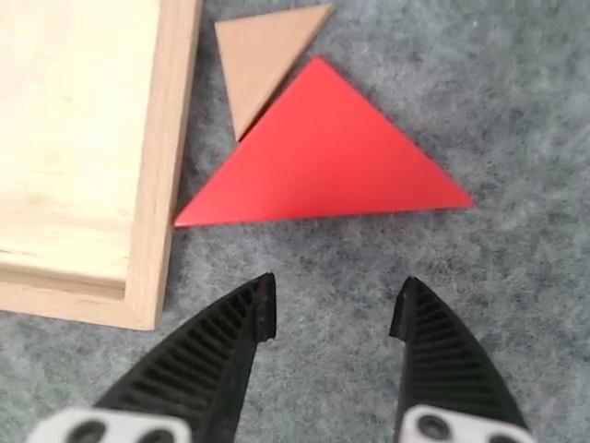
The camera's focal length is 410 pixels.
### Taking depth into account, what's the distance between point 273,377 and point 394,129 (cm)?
It's about 10 cm.

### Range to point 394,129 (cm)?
I'd estimate 13 cm.

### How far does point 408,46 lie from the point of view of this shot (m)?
0.13 m, roughly.

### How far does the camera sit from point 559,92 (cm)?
14 cm or so.

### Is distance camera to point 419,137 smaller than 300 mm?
yes

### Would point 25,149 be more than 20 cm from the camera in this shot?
no

